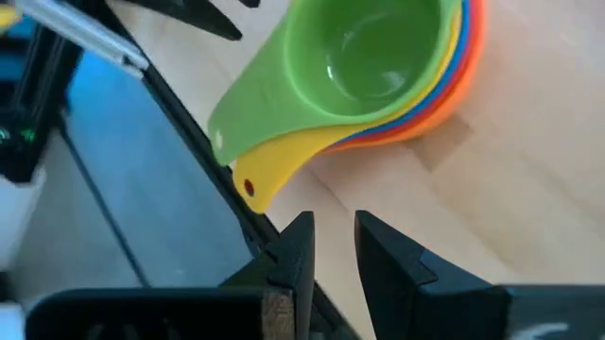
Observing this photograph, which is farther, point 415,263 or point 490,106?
point 490,106

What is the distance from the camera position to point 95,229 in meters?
1.609

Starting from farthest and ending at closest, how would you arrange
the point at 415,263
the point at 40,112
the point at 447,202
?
the point at 40,112
the point at 447,202
the point at 415,263

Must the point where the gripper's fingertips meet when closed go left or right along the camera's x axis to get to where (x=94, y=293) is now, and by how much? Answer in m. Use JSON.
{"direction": "left", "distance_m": 0.035}

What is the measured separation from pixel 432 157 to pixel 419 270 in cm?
11.4

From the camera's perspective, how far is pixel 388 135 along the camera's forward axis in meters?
0.126

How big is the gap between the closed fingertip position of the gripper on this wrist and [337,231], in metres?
0.089

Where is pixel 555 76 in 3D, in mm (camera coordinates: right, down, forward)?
(113, -44, 139)

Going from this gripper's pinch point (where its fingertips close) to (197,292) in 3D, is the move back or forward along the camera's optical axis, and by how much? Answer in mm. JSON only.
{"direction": "back", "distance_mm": 74}

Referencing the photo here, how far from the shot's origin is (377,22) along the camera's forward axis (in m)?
0.140

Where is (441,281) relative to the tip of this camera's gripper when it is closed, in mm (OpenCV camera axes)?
(16, 3, -49)

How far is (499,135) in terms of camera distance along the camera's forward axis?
5.93 inches

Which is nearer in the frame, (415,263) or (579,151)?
(415,263)

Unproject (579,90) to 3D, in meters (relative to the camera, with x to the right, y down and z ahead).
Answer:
(0.121, -0.036, 0.135)

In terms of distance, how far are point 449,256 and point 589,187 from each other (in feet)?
0.225

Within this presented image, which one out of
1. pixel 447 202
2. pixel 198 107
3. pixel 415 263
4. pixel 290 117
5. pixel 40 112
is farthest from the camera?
pixel 40 112

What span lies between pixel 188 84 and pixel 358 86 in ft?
0.571

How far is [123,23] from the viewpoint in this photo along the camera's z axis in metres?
0.304

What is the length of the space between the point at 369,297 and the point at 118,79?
13.28 inches

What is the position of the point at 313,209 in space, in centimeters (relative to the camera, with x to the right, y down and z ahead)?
(0.3, 2.5, 20.3)

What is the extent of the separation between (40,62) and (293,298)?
456 mm

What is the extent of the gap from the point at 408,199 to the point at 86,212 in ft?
6.413

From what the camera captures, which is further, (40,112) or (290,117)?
(40,112)

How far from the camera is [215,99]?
0.244 m

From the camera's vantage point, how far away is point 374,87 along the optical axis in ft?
0.467

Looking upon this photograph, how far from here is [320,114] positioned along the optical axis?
12.7cm

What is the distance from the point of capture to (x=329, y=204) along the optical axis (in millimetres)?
198
